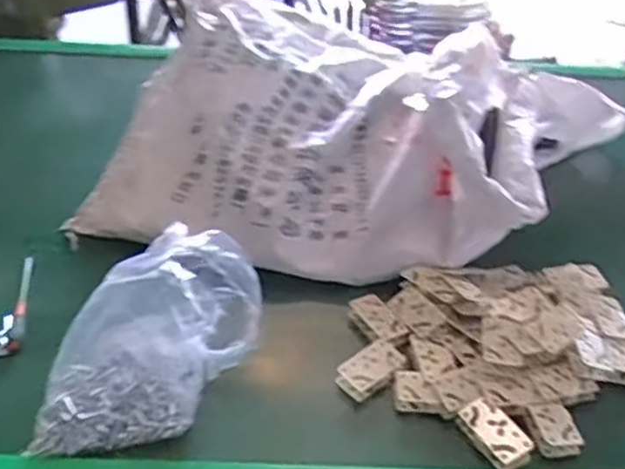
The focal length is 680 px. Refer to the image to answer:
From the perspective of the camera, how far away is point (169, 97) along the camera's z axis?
107.6 centimetres

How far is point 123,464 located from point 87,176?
546 mm

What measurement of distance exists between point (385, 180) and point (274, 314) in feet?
0.819

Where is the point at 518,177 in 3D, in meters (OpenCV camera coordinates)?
(0.294, -0.082, 0.973)

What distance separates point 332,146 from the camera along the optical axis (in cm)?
101.5

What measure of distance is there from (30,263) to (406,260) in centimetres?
51.9

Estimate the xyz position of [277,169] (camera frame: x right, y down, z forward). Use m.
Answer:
(-0.050, -0.092, 0.967)

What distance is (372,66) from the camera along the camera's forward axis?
1202 mm

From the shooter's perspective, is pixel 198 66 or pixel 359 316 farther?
pixel 198 66

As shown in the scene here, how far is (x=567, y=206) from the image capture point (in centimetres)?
123.6

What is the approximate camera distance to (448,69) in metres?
1.001

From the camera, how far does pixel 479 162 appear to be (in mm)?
918

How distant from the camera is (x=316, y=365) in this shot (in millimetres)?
931

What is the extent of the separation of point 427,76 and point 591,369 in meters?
0.473

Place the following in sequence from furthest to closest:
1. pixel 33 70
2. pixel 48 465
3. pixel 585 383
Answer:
pixel 33 70 → pixel 585 383 → pixel 48 465

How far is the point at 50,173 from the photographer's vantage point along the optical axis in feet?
3.642

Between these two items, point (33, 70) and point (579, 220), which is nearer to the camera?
point (579, 220)

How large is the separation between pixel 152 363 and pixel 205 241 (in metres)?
0.153

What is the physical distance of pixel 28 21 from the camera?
179.7 cm

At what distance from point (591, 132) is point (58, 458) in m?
1.024

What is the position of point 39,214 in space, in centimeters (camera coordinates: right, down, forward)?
(-41.3, -3.1, 104.0)

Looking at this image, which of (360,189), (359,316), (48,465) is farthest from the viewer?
(360,189)

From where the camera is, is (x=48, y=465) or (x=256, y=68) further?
(x=256, y=68)
